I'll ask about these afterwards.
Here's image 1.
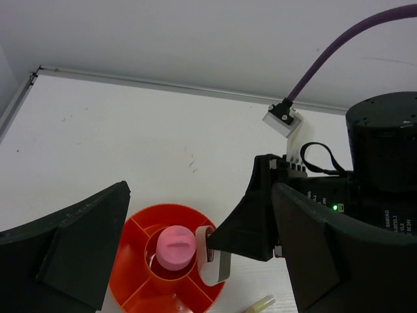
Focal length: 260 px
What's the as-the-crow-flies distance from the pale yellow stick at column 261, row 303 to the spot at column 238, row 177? Roughly 23.1 cm.
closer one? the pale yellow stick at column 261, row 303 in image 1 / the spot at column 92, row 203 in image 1 The spot at column 92, row 203 in image 1, by the look of it.
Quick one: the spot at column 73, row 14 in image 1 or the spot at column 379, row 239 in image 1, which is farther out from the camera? I'd go with the spot at column 73, row 14 in image 1.
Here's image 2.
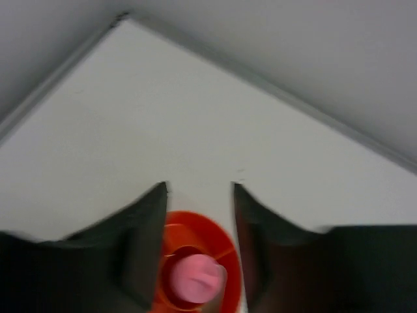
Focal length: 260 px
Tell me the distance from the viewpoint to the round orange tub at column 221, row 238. It's roughly 33.0 cm from the lens.
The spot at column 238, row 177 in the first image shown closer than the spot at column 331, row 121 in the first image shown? yes
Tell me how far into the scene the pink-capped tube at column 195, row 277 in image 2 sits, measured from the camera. Around 23.0 cm.
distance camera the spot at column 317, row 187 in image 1 Maybe 22.8 cm.
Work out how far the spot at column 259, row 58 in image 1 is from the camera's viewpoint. It's 68.2 cm away.
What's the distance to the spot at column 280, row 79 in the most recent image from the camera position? About 64.5 cm.
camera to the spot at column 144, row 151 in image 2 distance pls It's 43.4 cm away.
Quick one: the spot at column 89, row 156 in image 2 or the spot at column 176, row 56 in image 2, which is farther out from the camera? I'd go with the spot at column 176, row 56 in image 2.
